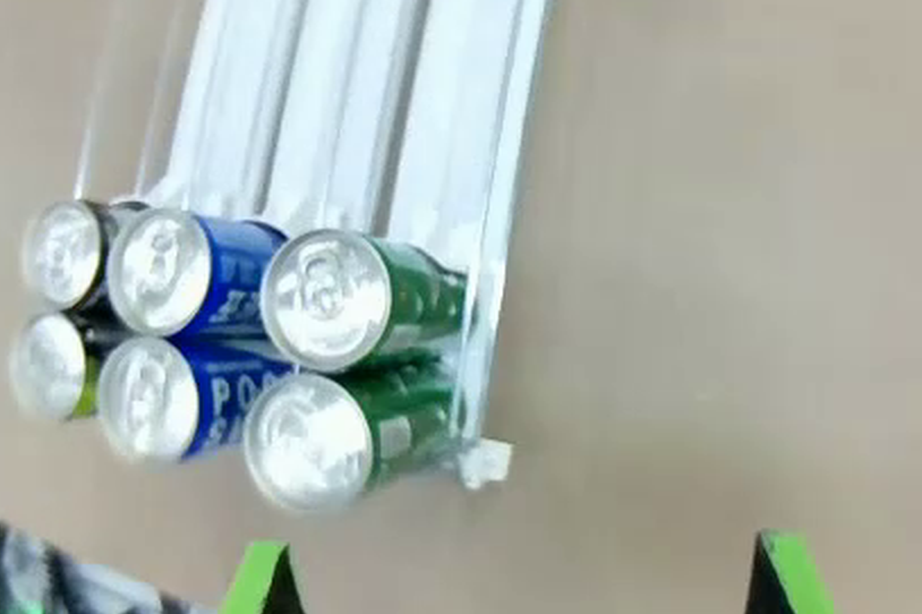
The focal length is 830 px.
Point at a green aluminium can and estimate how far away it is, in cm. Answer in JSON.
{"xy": [349, 297], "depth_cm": 28.9}
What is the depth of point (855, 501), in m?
0.388
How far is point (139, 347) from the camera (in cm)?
30.1
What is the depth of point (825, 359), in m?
0.394
